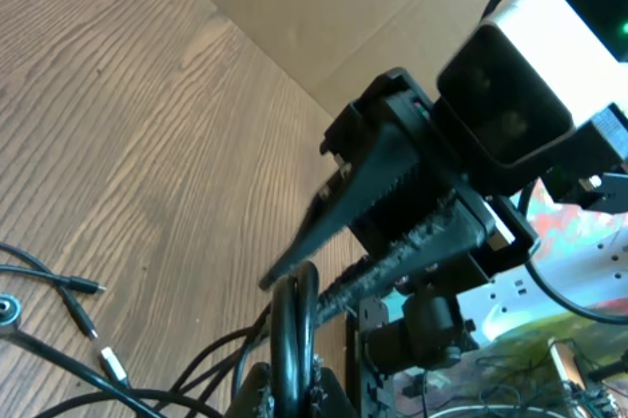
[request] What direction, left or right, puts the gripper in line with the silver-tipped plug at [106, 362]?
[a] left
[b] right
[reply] a
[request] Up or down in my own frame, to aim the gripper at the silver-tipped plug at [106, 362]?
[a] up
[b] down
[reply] b
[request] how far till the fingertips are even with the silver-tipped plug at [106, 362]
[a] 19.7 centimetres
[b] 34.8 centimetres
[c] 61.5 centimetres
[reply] a
